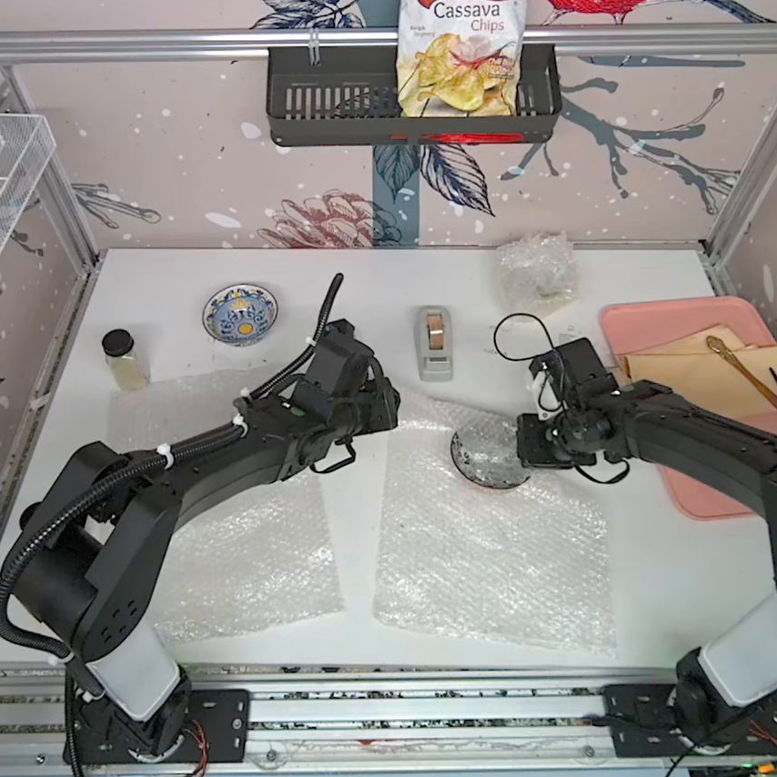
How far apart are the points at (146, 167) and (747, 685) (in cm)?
107.2
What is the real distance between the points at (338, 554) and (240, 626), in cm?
14.8
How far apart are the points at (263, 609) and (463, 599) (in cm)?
25.1
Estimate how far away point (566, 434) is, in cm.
78.1
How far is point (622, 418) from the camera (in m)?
0.66
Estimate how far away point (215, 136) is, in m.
1.09
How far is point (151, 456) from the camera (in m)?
0.51
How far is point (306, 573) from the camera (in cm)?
85.4
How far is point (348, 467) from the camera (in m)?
0.77
